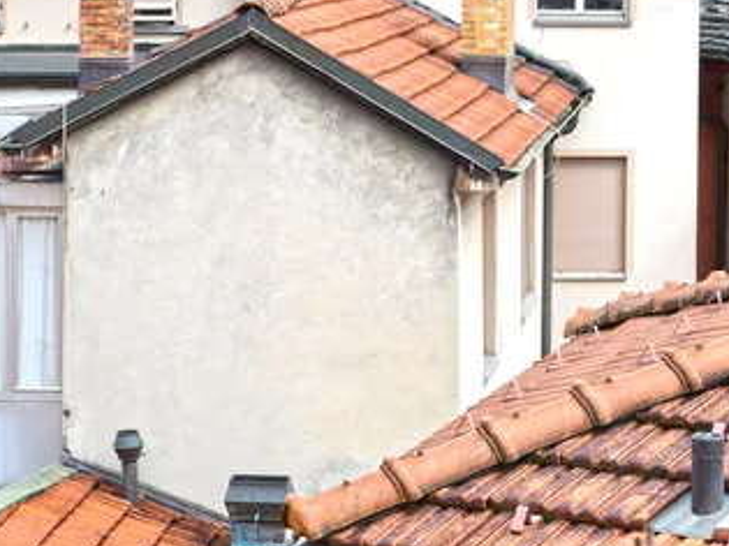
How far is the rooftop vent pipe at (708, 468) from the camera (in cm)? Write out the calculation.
Endpoints: (708, 431), (708, 515)
Actual span ≈ 29.8 cm
Apparent span = 515 − 431 = 84 px
Focal length ≈ 2750 px
Depth = focal length × actual span ÷ apparent span = 2750 × 29.8 ÷ 84 = 975.6 cm
